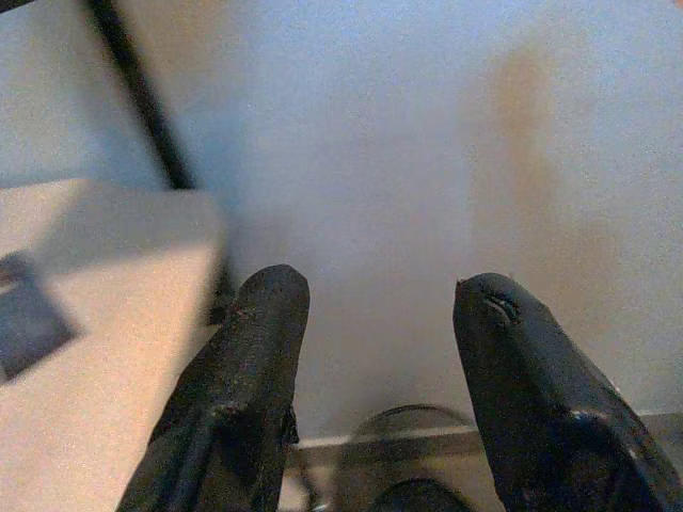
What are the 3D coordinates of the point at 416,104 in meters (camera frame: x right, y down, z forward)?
(0.068, -0.145, 0.416)

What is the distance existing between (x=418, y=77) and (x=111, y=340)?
0.33m

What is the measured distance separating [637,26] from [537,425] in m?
0.45

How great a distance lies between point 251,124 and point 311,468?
2.347 ft

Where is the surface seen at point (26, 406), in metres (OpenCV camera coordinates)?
(-0.169, 0.080, 0.229)

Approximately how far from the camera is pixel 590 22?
37.6 centimetres

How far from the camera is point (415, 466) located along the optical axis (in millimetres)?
851

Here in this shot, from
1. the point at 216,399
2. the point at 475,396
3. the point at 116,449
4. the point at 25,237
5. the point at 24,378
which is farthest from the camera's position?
the point at 25,237

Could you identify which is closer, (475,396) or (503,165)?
(475,396)

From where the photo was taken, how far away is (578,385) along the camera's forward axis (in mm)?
62

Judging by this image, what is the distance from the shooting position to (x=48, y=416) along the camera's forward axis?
22.4 centimetres

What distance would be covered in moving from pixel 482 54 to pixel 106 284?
36.5 cm

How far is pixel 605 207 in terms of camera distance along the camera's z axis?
0.51 metres

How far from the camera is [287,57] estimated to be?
0.38 meters

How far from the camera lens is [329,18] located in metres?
0.36

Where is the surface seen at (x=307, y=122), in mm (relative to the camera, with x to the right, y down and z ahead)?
(-36, -127, 415)

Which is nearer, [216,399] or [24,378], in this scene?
[216,399]

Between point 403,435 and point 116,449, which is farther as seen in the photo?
point 403,435

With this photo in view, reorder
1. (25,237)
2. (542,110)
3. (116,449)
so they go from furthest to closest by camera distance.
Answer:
(542,110), (25,237), (116,449)

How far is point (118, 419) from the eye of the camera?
0.22 metres

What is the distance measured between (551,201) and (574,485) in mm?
490

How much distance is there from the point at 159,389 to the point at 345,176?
0.29m

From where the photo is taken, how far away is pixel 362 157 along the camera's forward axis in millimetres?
445
